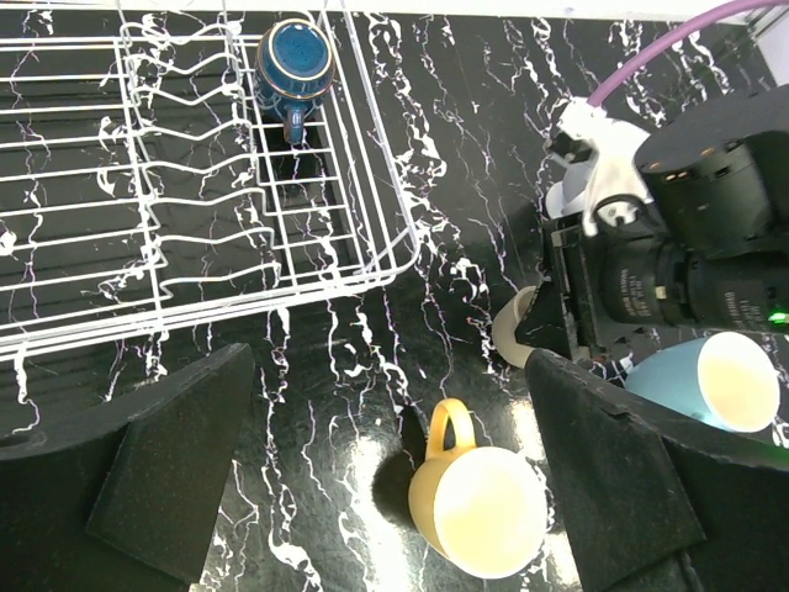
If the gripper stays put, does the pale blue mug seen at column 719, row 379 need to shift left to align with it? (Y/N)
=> Y.
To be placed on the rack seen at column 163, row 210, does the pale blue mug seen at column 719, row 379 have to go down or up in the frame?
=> Up.
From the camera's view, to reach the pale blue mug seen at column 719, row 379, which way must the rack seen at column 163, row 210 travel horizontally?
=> Right.
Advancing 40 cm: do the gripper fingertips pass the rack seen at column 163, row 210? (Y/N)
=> Y.
